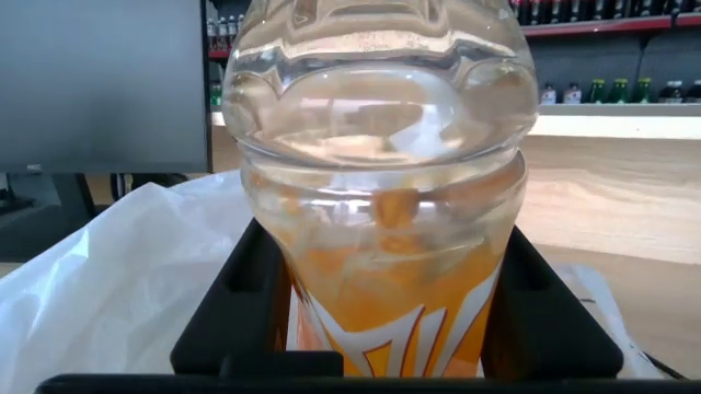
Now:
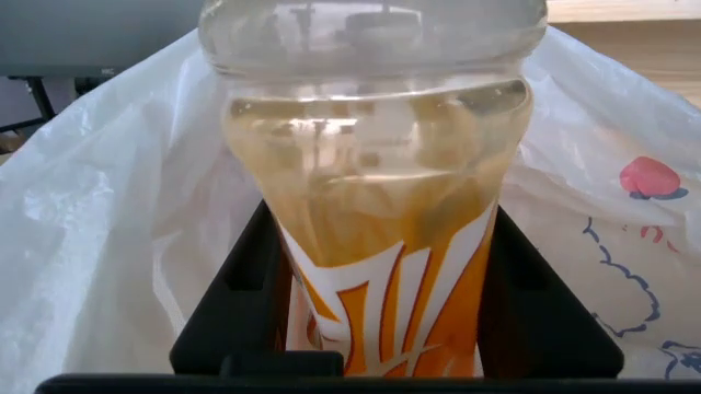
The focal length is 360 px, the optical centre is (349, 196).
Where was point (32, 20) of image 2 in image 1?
out of view
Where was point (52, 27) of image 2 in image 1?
out of view
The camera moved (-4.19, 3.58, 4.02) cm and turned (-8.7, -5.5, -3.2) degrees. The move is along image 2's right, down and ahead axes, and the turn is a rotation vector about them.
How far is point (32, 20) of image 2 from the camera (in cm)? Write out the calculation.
Match in image 1: out of view, so can't triangulate
Estimated depth ≈ 49.0 cm
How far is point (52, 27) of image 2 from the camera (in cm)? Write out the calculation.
Match in image 1: out of view, so can't triangulate
Estimated depth ≈ 48.9 cm
